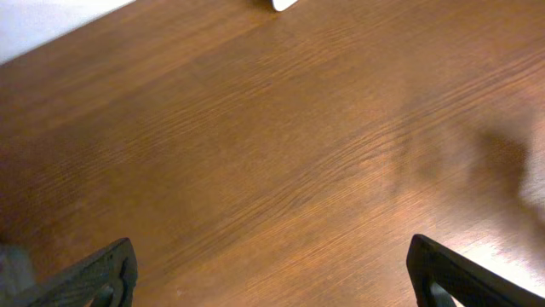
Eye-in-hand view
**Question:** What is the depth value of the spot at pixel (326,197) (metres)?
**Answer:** 0.382 metres

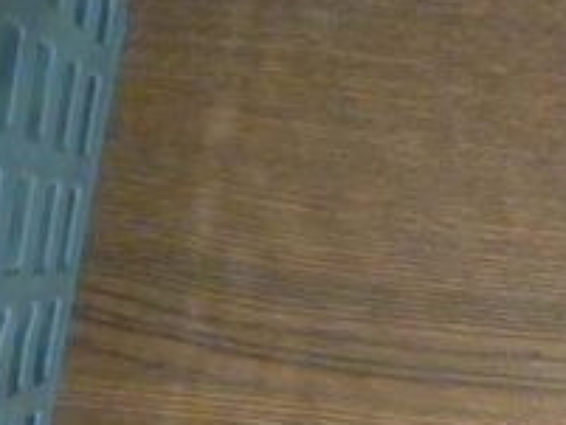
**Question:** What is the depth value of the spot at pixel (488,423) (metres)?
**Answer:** 0.330 metres

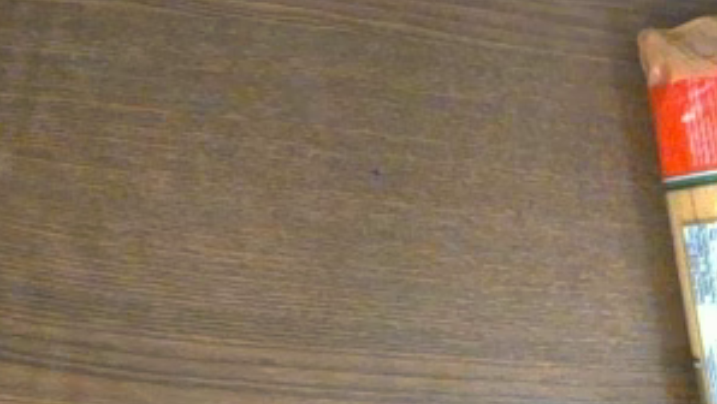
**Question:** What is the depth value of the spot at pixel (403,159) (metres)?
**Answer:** 0.358 metres

